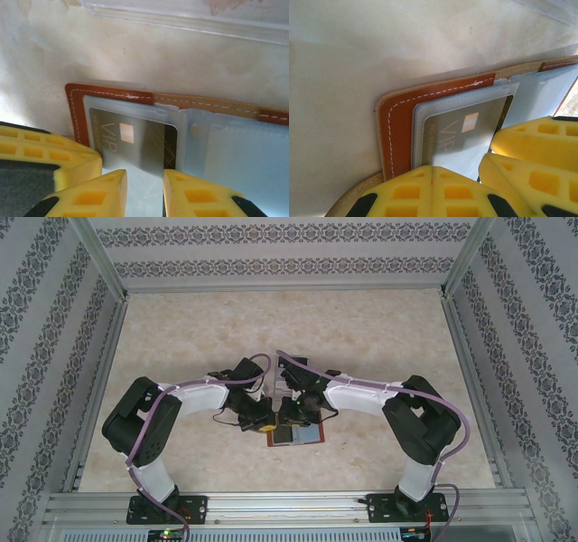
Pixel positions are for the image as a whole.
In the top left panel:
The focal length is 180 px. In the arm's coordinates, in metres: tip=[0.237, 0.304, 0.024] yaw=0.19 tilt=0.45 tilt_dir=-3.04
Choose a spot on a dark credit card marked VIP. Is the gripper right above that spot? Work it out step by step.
Dark credit card marked VIP: at (129, 135)
Going straight down, the gripper lands at: (149, 171)
Offset right in the picture ≈ -0.013 m
Offset up in the picture ≈ 0.019 m
Picture right, in the arm's axes = (cos(yaw), sin(yaw)) = (cos(0.19), sin(0.19)) = (0.982, 0.189)
Picture up, in the arm's axes = (-sin(yaw), cos(yaw)) = (-0.189, 0.982)
Move = offset right × picture right + offset up × picture up = -0.013 × (0.982, 0.189) + 0.019 × (-0.189, 0.982) = (-0.016, 0.016) m
New position = tip + move = (0.237, 0.304) + (-0.016, 0.016) = (0.221, 0.320) m
Distance to move = √((-0.016)² + 0.016²) = 0.023 m
Lined up (within 0.02 m)? 0.023 ≥ 0.02, so no
